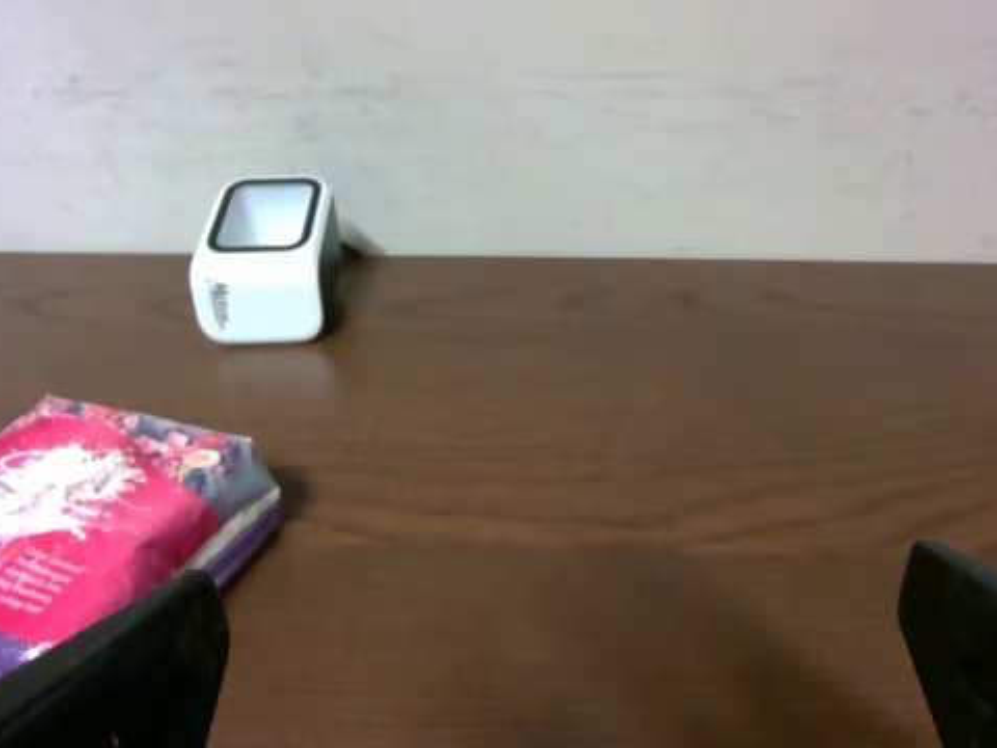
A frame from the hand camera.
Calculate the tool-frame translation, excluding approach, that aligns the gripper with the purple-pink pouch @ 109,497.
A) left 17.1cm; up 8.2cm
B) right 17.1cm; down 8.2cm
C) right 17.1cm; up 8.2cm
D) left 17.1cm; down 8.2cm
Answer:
D
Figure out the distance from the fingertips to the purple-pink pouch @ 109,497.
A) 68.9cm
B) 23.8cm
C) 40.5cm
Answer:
B
